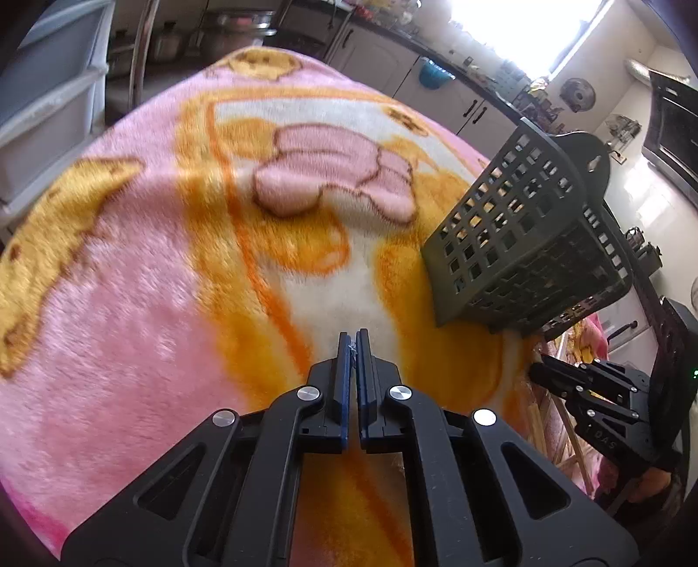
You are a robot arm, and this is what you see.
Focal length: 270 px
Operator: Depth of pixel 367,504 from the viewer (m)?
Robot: Around 0.086 metres
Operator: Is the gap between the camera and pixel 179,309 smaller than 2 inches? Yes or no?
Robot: No
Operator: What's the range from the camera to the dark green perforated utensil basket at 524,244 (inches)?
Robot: Around 4.3 inches
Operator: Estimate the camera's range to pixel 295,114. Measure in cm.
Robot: Around 23.4 centimetres
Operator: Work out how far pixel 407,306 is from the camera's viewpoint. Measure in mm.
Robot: Around 158 millimetres
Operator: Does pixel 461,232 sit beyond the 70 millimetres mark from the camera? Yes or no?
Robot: Yes
